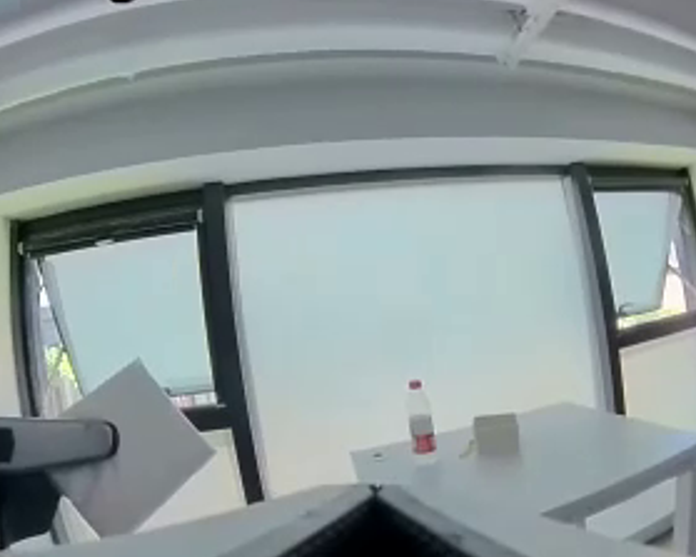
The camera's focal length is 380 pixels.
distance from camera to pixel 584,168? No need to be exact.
162cm.

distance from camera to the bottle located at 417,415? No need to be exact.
92cm.

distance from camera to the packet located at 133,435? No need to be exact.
22cm.

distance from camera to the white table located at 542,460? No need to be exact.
77cm.

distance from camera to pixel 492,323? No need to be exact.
156cm.

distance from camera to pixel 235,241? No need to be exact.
149cm.

